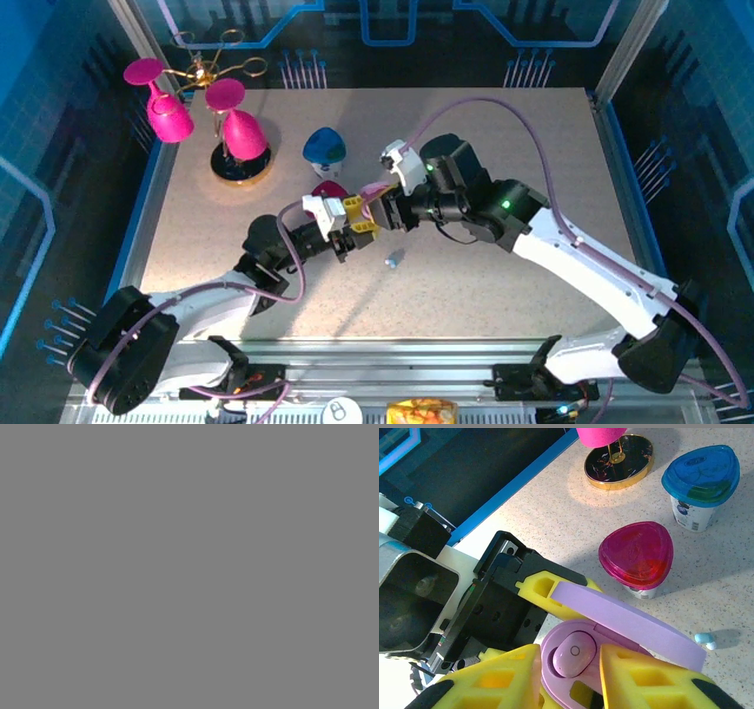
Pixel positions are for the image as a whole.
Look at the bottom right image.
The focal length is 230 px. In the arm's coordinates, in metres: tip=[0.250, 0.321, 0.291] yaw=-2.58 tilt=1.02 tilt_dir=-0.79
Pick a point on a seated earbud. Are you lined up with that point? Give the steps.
Seated earbud: at (575, 653)
Spot straight below the gripper: (574, 658)
Gap right in the picture ≈ 0.000 m
Gap up in the picture ≈ 0.002 m
Picture right, in the arm's axes = (cos(yaw), sin(yaw)) = (cos(-2.58), sin(-2.58)) = (-0.846, -0.533)
Picture up, in the arm's axes = (-sin(yaw), cos(yaw)) = (0.533, -0.846)
Move = gap right × picture right + gap up × picture up = 0.000 × (-0.846, -0.533) + 0.002 × (0.533, -0.846) = (0.001, -0.002) m
Target = tip + move = (0.250, 0.321) + (0.001, -0.002) = (0.251, 0.319) m
Distance to move = √(0.001² + (-0.002)²) = 0.002 m
Lined up (within 0.02 m)? 0.002 < 0.02, so yes
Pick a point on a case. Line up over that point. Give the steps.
Case: at (555, 674)
Spot straight below the gripper: (574, 658)
Gap right in the picture ≈ -0.011 m
Gap up in the picture ≈ -0.006 m
Picture right, in the arm's axes = (cos(yaw), sin(yaw)) = (cos(-2.58), sin(-2.58)) = (-0.846, -0.533)
Picture up, in the arm's axes = (-sin(yaw), cos(yaw)) = (0.533, -0.846)
Move = gap right × picture right + gap up × picture up = -0.011 × (-0.846, -0.533) + (-0.006) × (0.533, -0.846) = (0.006, 0.011) m
Target = tip + move = (0.250, 0.321) + (0.006, 0.011) = (0.256, 0.332) m
Distance to move = √(0.006² + 0.011²) = 0.013 m
Lined up already (within 0.02 m)? 0.013 < 0.02, so yes
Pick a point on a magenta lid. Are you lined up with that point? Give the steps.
Magenta lid: at (636, 553)
Spot straight below the gripper: (574, 658)
Gap right in the picture ≈ 0.034 m
Gap up in the picture ≈ 0.151 m
Picture right, in the arm's axes = (cos(yaw), sin(yaw)) = (cos(-2.58), sin(-2.58)) = (-0.846, -0.533)
Picture up, in the arm's axes = (-sin(yaw), cos(yaw)) = (0.533, -0.846)
Move = gap right × picture right + gap up × picture up = 0.034 × (-0.846, -0.533) + 0.151 × (0.533, -0.846) = (0.052, -0.146) m
Target = tip + move = (0.250, 0.321) + (0.052, -0.146) = (0.302, 0.175) m
Distance to move = √(0.052² + (-0.146)²) = 0.155 m
Lined up (within 0.02 m)? 0.155 ≥ 0.02, so no
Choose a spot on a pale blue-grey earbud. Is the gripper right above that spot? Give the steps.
Pale blue-grey earbud: at (705, 639)
Spot straight below the gripper: (574, 658)
Gap right in the picture ≈ 0.103 m
Gap up in the picture ≈ 0.056 m
Picture right, in the arm's axes = (cos(yaw), sin(yaw)) = (cos(-2.58), sin(-2.58)) = (-0.846, -0.533)
Picture up, in the arm's axes = (-sin(yaw), cos(yaw)) = (0.533, -0.846)
Move = gap right × picture right + gap up × picture up = 0.103 × (-0.846, -0.533) + 0.056 × (0.533, -0.846) = (-0.057, -0.102) m
Target = tip + move = (0.250, 0.321) + (-0.057, -0.102) = (0.193, 0.219) m
Distance to move = √((-0.057)² + (-0.102)²) = 0.117 m
Lined up (within 0.02 m)? 0.117 ≥ 0.02, so no
